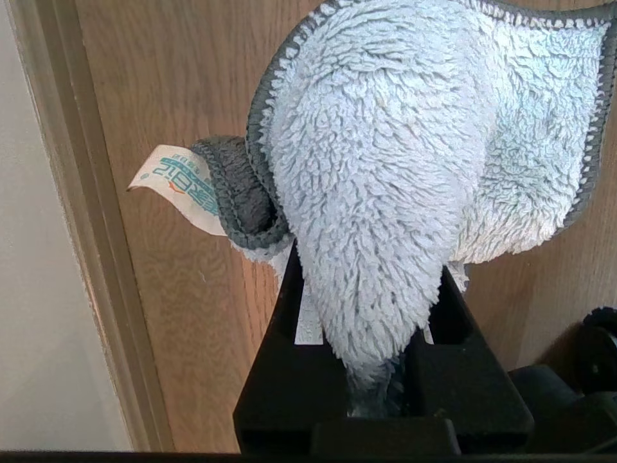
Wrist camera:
more distant: the surface at (168, 411) or the surface at (144, 53) ... the surface at (168, 411)
camera-nearest of the surface at (253, 319) and the surface at (227, 101) ... the surface at (227, 101)
the surface at (9, 402) z distance from camera ... 0.360 m
Distance (the surface at (227, 101), the surface at (9, 402)) ... 0.338 m
estimated depth of the surface at (222, 315) ... 0.547 m
distance from the surface at (194, 355) to the surface at (168, 411) ... 0.120 m
the surface at (144, 53) / the surface at (222, 315) distance ... 0.316 m
